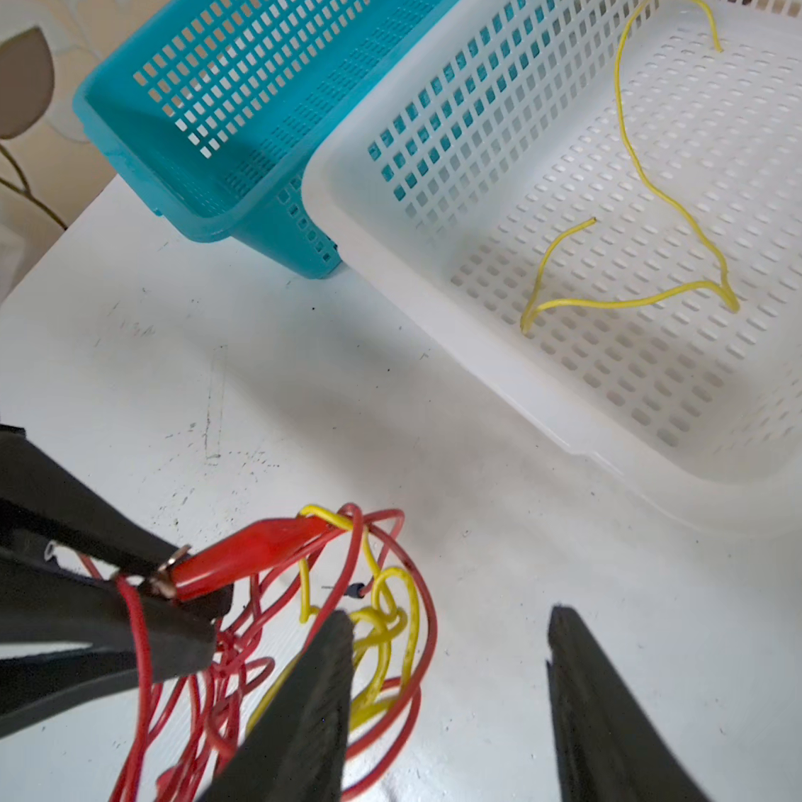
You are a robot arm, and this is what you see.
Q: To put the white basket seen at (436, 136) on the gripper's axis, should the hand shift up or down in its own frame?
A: Up.
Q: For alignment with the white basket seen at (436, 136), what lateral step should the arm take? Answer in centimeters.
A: 0.4 centimeters to the left.
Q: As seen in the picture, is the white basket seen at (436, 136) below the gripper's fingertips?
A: No.
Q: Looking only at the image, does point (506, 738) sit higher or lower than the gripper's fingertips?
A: Lower.
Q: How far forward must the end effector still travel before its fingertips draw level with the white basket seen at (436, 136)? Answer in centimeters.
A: 25.1 centimeters.
